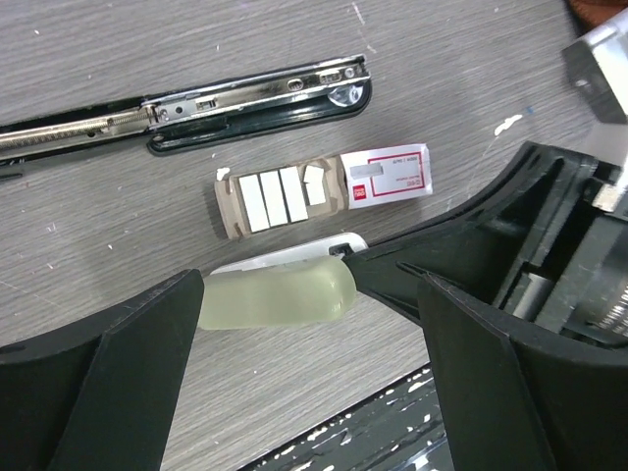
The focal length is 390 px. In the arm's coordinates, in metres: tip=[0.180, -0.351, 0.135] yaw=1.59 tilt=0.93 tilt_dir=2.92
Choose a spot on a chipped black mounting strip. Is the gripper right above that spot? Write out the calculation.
Chipped black mounting strip: pixel (391, 432)
Where the gripper would land: (278, 271)
Error right in the image ≈ 0.105 m
Error up in the image ≈ -0.131 m
Image right, in the arm's axes = (cos(yaw), sin(yaw)) = (cos(1.59), sin(1.59)) = (-0.019, 1.000)
Image up, in the arm's axes = (-sin(yaw), cos(yaw)) = (-1.000, -0.019)
Move = error right * image right + error up * image up = 0.105 * (-0.019, 1.000) + (-0.131) * (-1.000, -0.019) = (0.129, 0.107) m
Goal = tip + move = (0.180, -0.351) + (0.129, 0.107) = (0.309, -0.244) m
Length of the move = sqrt(0.129^2 + 0.107^2) = 0.168 m
Lined up (within 0.02 m)? 0.168 >= 0.02, so no
